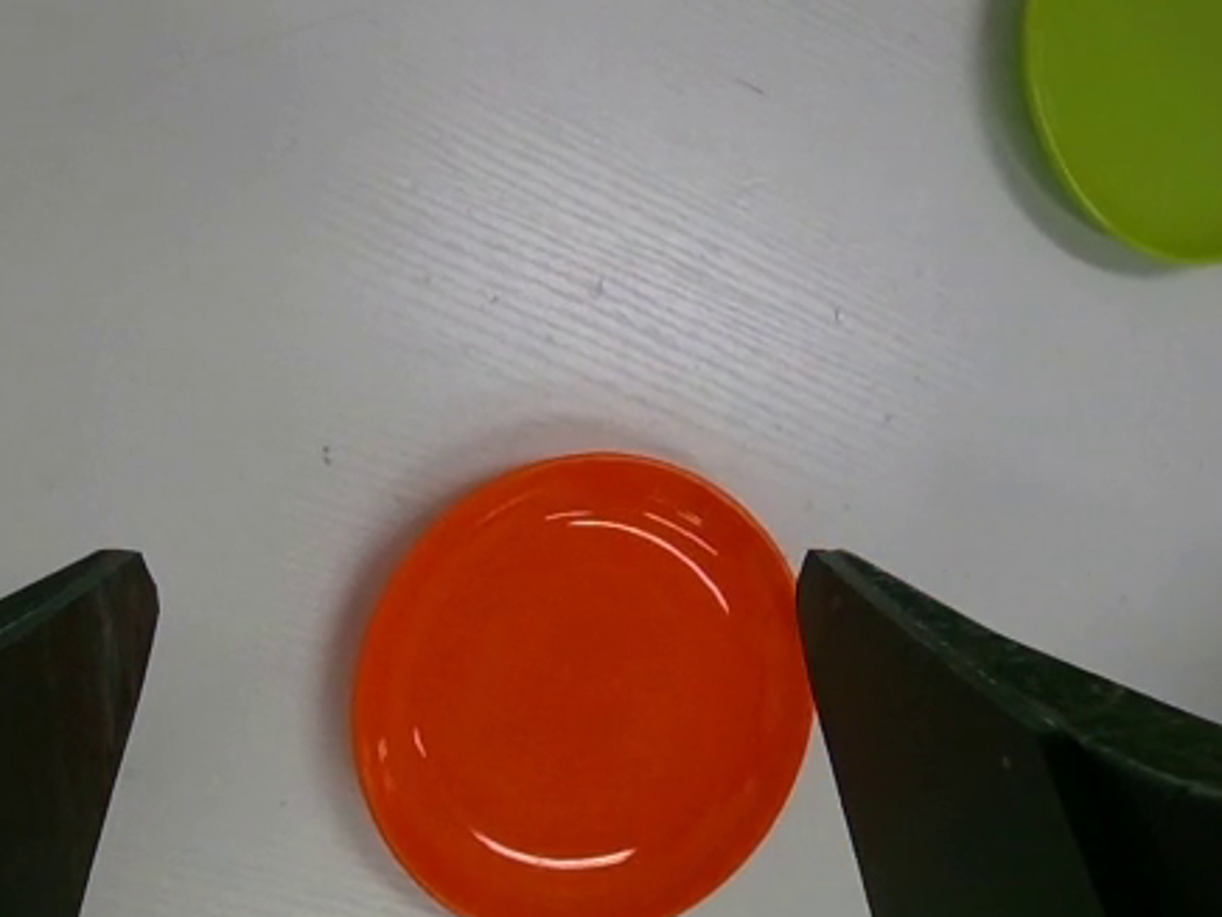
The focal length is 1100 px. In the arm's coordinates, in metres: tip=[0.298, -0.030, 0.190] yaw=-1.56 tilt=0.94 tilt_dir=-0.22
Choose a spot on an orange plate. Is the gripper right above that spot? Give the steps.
Orange plate: at (581, 691)
Going straight down, the gripper lands at: (312, 519)
Gap right in the picture ≈ 0.082 m
Gap up in the picture ≈ -0.054 m
Picture right, in the arm's axes = (cos(yaw), sin(yaw)) = (cos(-1.56), sin(-1.56)) = (0.011, -1.000)
Picture up, in the arm's axes = (-sin(yaw), cos(yaw)) = (1.000, 0.011)
Move = gap right * picture right + gap up * picture up = 0.082 * (0.011, -1.000) + (-0.054) * (1.000, 0.011) = (-0.053, -0.083) m
New position = tip + move = (0.298, -0.030) + (-0.053, -0.083) = (0.245, -0.113) m
Length of the move = sqrt((-0.053)^2 + (-0.083)^2) = 0.098 m
Lined up (within 0.02 m)? 0.098 >= 0.02, so no
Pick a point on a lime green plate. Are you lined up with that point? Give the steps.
Lime green plate: at (1186, 51)
Going straight down, the gripper lands at: (312, 519)
Gap right in the picture ≈ 0.322 m
Gap up in the picture ≈ 0.169 m
Picture right, in the arm's axes = (cos(yaw), sin(yaw)) = (cos(-1.56), sin(-1.56)) = (0.011, -1.000)
Picture up, in the arm's axes = (-sin(yaw), cos(yaw)) = (1.000, 0.011)
Move = gap right * picture right + gap up * picture up = 0.322 * (0.011, -1.000) + 0.169 * (1.000, 0.011) = (0.173, -0.320) m
New position = tip + move = (0.298, -0.030) + (0.173, -0.320) = (0.471, -0.350) m
Length of the move = sqrt(0.173^2 + (-0.320)^2) = 0.364 m
Lined up (within 0.02 m)? 0.364 >= 0.02, so no
